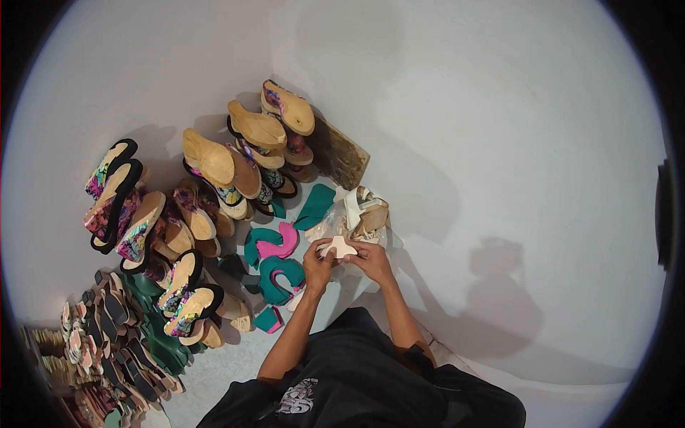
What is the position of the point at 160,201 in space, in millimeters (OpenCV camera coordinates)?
(-432, -34, 411)

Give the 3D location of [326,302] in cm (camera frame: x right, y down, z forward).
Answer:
(-3.1, 28.5, 67.5)

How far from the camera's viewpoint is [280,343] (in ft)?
1.312

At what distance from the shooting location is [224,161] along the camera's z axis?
45.2cm

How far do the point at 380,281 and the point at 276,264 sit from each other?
360 millimetres

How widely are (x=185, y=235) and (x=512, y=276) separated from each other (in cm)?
87.2

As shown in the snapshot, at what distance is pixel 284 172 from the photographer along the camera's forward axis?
79.8 cm

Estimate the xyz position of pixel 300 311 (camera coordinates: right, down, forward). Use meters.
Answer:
(-0.078, 0.210, 0.443)

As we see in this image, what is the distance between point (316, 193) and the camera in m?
0.810

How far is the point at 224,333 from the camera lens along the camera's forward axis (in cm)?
59.9

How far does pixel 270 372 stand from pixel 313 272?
251 millimetres

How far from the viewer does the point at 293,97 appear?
1.731ft

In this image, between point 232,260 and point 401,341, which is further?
point 232,260

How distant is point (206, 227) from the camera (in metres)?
0.521

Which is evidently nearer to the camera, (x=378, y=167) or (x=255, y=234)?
(x=378, y=167)

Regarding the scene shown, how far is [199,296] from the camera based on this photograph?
438 mm

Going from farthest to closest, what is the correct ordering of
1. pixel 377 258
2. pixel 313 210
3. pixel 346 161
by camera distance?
pixel 313 210, pixel 346 161, pixel 377 258

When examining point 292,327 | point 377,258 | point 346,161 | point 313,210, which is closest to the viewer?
point 292,327

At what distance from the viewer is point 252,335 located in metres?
0.605

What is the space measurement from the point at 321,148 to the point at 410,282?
74.9 cm

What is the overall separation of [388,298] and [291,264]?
1.148 feet

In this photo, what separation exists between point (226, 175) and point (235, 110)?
203mm

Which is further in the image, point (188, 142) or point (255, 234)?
point (255, 234)
